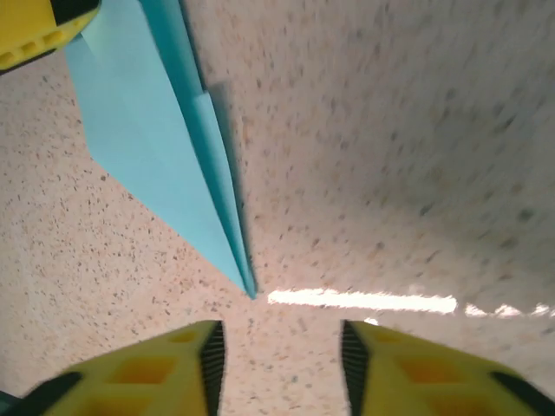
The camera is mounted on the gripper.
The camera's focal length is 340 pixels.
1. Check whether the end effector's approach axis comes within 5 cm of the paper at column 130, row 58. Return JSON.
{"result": false}
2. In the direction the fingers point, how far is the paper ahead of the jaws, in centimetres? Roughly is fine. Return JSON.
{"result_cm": 11}
